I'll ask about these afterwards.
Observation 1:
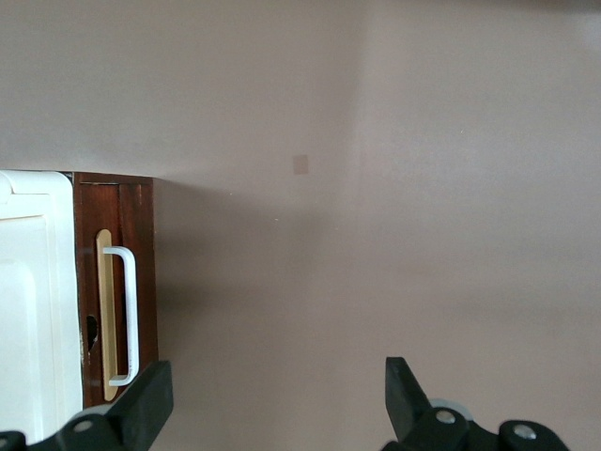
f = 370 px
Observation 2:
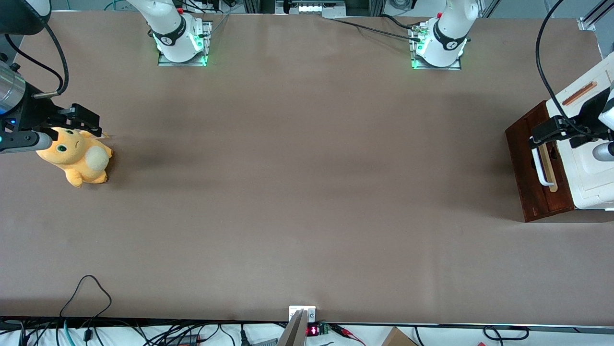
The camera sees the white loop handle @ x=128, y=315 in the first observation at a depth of 0.429 m.
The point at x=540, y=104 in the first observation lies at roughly 0.567 m from the camera.
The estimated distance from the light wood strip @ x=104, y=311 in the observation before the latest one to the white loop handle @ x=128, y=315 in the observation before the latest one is 0.026 m.
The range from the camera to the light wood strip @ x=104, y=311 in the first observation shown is 0.421 m.
